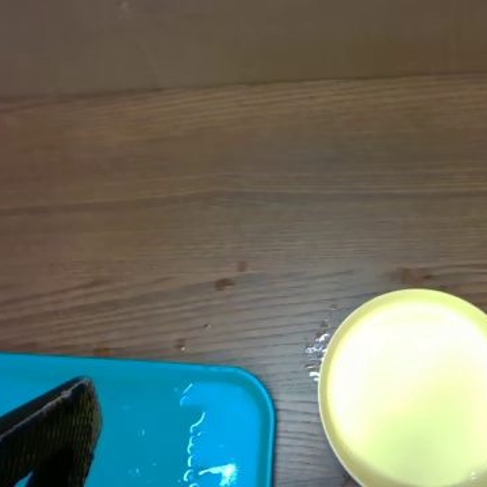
The distance from the fingertips to the blue plate at x=188, y=413 is 35.9 cm.
